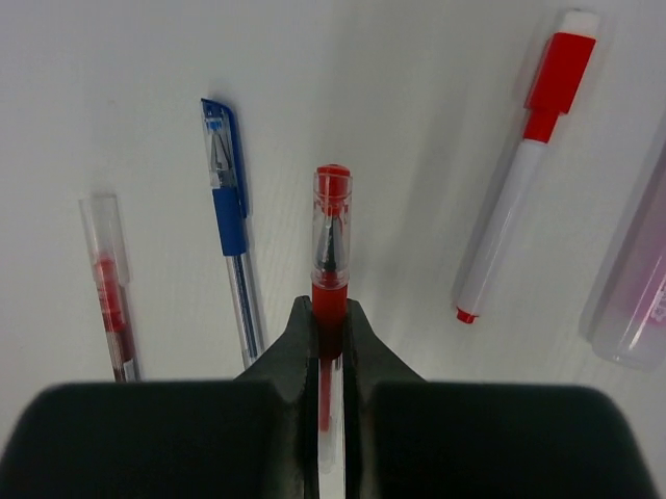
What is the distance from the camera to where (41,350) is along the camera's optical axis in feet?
0.735

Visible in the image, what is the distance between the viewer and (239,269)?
0.182 metres

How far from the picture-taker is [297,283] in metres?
0.181

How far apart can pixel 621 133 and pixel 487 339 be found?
9.1cm

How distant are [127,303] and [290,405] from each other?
190 mm

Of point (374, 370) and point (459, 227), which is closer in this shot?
point (374, 370)

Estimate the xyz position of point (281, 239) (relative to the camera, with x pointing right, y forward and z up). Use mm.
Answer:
(-24, 178, 6)

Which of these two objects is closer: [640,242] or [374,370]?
[374,370]

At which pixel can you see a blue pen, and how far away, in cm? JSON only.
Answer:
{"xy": [231, 250], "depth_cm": 17.6}

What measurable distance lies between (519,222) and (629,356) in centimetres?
6.9

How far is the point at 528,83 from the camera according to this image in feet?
0.471

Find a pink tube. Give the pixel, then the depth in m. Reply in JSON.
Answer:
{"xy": [637, 303], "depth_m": 0.149}

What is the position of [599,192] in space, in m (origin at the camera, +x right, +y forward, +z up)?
(0.096, 0.147, 0.022)

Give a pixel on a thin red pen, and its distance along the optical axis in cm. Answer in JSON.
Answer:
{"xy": [111, 313], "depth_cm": 20.1}

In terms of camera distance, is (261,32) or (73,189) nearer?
(261,32)

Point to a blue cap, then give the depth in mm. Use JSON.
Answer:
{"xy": [221, 146], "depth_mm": 168}

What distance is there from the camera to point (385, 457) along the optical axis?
33 millimetres

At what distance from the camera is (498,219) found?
0.154 m

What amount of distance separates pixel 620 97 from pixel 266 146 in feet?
0.429

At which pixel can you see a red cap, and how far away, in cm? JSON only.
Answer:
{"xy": [556, 78], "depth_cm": 13.3}

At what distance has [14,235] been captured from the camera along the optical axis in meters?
0.208

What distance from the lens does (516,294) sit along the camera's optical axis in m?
0.162
